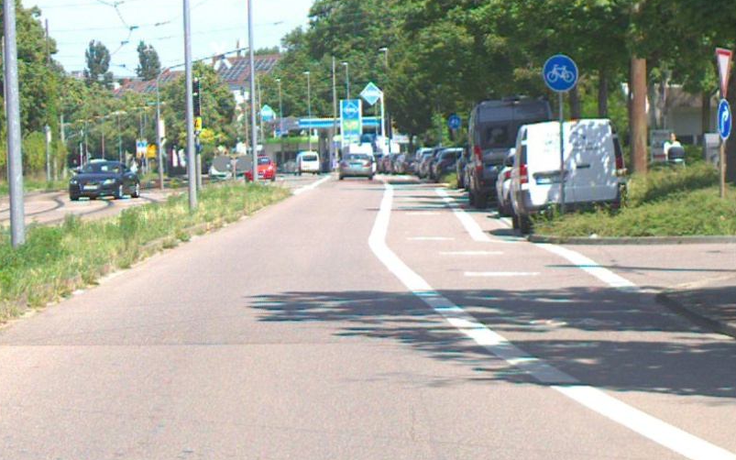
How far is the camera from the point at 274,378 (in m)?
19.7

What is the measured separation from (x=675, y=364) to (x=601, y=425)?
14.7 ft

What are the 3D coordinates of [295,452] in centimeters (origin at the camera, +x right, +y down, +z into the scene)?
(-36, 109, 1549)

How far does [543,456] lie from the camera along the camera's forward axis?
15.3 metres

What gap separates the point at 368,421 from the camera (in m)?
17.0

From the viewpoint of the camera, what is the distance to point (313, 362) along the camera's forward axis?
2128 centimetres

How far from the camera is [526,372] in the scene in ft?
67.2

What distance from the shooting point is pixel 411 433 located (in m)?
16.3

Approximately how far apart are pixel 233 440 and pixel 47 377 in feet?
14.1

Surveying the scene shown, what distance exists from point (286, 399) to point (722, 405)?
2519mm

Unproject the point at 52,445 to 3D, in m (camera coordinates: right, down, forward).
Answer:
(-1.58, 1.08, 15.72)

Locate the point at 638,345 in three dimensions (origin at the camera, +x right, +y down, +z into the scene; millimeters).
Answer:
(1973, 833, 23170)

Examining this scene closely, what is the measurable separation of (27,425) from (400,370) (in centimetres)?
424

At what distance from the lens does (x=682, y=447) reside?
15.6 m

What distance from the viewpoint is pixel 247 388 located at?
19310 millimetres

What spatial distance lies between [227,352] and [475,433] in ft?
20.2

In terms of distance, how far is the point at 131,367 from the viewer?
68.5 feet
